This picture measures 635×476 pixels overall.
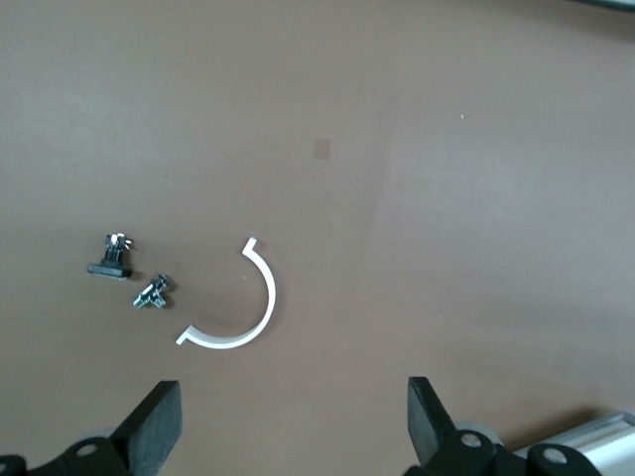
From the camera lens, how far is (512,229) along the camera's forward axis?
58.7cm

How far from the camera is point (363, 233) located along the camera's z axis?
583mm

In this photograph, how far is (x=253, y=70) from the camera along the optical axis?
55.5 centimetres

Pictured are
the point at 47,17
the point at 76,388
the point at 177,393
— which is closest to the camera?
the point at 177,393

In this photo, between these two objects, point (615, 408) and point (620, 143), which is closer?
point (620, 143)

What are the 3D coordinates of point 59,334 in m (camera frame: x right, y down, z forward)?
(-0.405, 0.143, 0.589)

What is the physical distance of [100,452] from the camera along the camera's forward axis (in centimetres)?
10.1

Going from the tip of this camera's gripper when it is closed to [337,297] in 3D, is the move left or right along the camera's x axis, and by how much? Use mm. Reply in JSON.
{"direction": "right", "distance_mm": 37}

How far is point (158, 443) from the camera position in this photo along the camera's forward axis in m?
0.129

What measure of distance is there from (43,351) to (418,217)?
2.016ft

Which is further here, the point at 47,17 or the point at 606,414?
the point at 606,414

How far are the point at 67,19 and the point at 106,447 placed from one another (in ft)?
2.132

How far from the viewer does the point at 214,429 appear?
0.611m

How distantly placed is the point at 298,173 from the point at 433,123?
21.3 cm

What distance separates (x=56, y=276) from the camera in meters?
0.580

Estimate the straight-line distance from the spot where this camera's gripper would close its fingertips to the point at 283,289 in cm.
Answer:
42.8

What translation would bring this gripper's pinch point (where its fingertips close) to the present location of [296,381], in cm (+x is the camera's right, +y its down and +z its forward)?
(-2.8, 15.7, 44.1)

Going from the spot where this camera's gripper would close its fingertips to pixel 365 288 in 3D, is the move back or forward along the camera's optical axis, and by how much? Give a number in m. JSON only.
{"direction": "forward", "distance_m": 0.428}

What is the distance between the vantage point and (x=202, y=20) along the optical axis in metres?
0.547

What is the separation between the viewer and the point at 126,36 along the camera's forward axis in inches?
21.53

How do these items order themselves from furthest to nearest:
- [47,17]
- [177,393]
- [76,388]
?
1. [76,388]
2. [47,17]
3. [177,393]

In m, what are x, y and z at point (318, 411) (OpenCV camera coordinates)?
(-0.003, 0.269, 0.611)

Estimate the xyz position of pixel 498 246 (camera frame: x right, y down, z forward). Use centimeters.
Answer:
(27.4, 0.6, 58.9)

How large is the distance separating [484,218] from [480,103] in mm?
171

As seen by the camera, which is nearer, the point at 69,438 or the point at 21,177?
the point at 21,177

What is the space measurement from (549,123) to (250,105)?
1.461ft

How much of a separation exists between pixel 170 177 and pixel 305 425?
441 millimetres
